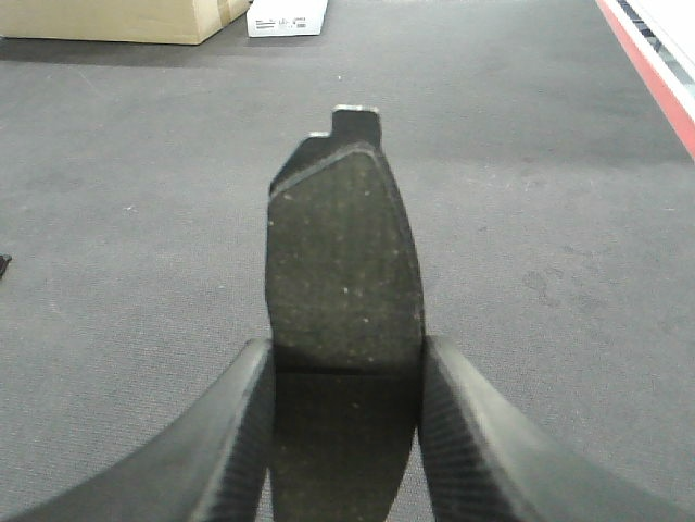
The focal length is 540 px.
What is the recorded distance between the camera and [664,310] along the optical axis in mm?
437

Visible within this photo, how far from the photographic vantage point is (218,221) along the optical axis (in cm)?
56.6

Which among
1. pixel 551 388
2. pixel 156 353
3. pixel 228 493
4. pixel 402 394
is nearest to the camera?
pixel 228 493

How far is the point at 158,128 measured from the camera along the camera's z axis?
2.457 feet

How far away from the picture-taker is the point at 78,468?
1.158 ft

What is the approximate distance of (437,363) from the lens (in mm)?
112

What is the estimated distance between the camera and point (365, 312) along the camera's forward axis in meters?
0.119

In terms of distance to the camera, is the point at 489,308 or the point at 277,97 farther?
the point at 277,97

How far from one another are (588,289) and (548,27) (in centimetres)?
73.7

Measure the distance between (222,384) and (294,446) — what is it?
0.034 m

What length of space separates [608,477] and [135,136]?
2.485ft

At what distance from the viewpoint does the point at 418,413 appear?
12.4 cm

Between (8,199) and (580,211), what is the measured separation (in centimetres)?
62.9

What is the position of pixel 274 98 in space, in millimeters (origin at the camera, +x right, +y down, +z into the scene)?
(-113, -221, 817)

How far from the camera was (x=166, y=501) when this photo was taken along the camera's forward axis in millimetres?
65

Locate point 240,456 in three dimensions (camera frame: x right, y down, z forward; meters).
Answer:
(-0.017, 0.034, 0.086)

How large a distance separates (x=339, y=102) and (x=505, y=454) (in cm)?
75.6

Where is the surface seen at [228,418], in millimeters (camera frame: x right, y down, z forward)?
(-20, 29, 89)

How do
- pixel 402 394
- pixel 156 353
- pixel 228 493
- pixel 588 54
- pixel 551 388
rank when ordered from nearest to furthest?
pixel 228 493
pixel 402 394
pixel 551 388
pixel 156 353
pixel 588 54

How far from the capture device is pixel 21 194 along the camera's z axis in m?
0.626

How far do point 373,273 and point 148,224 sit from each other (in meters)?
0.499

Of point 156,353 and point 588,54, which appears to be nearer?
point 156,353

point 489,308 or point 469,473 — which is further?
point 489,308
